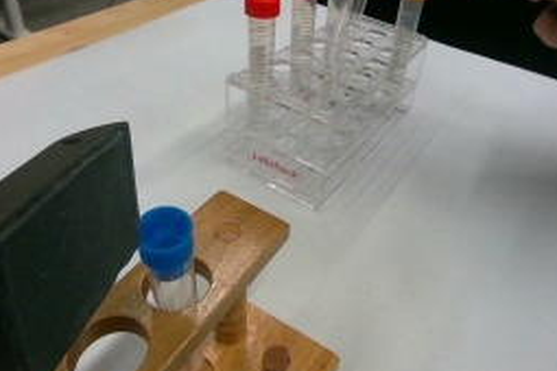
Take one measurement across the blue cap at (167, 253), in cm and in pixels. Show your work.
Real span ≈ 2.1 cm
Opposite edges: (167, 208), (167, 280)
Span in pixels = 280 − 208 = 72 px
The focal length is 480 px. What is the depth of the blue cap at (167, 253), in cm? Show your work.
Depth = focal length × real span / span in pixels = 480 × 2.1 / 72 = 14.0 cm
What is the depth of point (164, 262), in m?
0.133
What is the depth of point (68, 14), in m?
1.917
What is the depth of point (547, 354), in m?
0.248
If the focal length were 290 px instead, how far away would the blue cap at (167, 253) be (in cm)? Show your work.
Depth = focal length × real span / span in pixels = 290 × 2.1 / 72 = 8.5 cm
